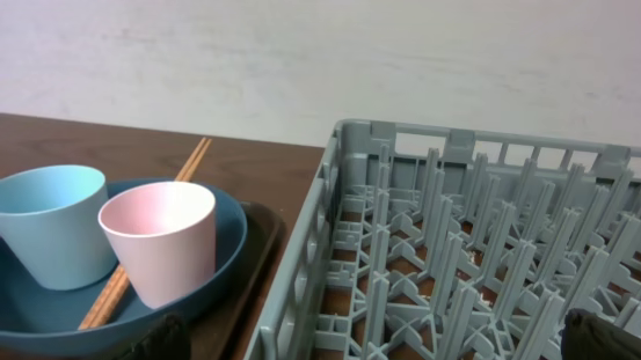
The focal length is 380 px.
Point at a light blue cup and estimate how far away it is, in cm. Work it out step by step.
Location: (52, 196)
Endpoints: (47, 166), (63, 289)
Apparent size = √((63 − 47)² + (289 − 166)²) = 124 px
Physical size ≈ 10.2 cm
Distance from the camera = focal length × physical size / apparent size = 380 × 10.2 / 124 = 31.3 cm
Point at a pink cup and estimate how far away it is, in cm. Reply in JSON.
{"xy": [155, 219], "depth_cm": 30.5}
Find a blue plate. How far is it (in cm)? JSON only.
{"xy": [42, 313], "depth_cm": 28.5}
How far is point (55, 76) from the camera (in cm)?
59.9
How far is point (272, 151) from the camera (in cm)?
59.7
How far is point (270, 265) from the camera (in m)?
0.360
